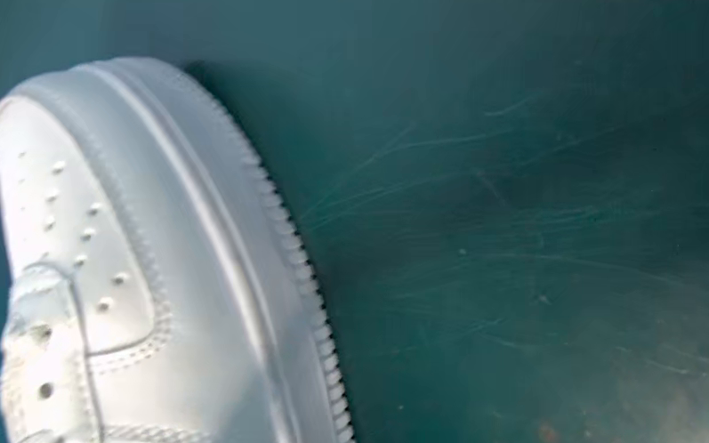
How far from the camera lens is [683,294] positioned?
12.0 cm

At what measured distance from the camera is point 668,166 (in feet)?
0.390

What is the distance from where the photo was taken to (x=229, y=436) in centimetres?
17.8

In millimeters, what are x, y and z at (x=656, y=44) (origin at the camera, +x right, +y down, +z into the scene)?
(64, -36, 117)

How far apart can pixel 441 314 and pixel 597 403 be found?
0.170 ft

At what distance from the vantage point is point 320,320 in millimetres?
208

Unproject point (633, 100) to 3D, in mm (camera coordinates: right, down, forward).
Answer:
(61, -26, 122)

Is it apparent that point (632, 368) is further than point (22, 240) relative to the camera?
No

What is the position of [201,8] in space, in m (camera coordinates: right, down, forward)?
(-0.047, -0.066, 0.230)

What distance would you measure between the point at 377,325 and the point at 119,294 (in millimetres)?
69

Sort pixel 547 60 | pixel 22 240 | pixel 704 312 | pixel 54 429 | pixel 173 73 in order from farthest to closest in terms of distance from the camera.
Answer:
pixel 173 73 > pixel 22 240 > pixel 54 429 > pixel 547 60 > pixel 704 312

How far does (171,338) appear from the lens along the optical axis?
183mm

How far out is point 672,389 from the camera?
0.409 feet

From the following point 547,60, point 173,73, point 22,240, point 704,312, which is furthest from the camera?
point 173,73

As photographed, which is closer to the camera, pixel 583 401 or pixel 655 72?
pixel 655 72

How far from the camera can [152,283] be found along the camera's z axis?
18.7 centimetres

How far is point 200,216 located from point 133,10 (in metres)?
0.099

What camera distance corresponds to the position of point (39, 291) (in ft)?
0.620

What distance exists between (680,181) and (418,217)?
0.077 m

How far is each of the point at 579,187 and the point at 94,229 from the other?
0.132 m

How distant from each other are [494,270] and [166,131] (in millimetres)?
109

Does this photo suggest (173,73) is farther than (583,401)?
Yes

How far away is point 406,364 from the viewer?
18.7cm
